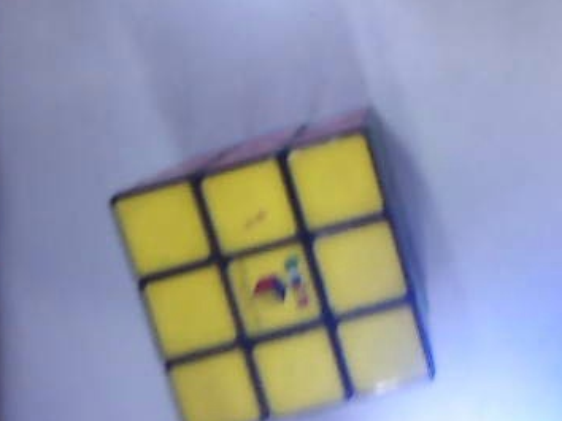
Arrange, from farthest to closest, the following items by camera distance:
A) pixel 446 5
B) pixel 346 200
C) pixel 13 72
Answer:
pixel 13 72, pixel 446 5, pixel 346 200

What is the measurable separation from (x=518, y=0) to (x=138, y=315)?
14.5 centimetres

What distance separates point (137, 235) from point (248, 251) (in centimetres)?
2.4

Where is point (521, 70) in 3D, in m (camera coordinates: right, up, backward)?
(0.068, 0.039, -0.195)

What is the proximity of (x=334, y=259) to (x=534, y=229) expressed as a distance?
0.079 metres

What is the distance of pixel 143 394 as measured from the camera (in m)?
0.234

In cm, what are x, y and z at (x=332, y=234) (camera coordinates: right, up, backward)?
(1.1, -0.5, -15.5)

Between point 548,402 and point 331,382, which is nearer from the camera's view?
point 331,382

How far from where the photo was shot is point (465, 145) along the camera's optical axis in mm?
202

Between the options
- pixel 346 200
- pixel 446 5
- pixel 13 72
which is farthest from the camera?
pixel 13 72

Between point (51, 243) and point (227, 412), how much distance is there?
9.0 cm

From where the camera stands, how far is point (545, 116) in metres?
0.197

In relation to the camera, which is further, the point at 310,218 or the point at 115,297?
the point at 115,297

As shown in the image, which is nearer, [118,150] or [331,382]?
[331,382]

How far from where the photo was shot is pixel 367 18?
199mm

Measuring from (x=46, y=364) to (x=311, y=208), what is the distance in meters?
0.122

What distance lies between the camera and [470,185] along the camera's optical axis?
20.4 centimetres

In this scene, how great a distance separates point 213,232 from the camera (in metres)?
0.159

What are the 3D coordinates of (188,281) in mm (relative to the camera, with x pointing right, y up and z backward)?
(-20, -15, -163)

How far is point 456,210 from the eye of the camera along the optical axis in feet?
0.678

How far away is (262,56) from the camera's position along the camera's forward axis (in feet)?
0.677

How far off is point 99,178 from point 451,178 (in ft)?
0.340

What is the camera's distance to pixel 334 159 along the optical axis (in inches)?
5.99
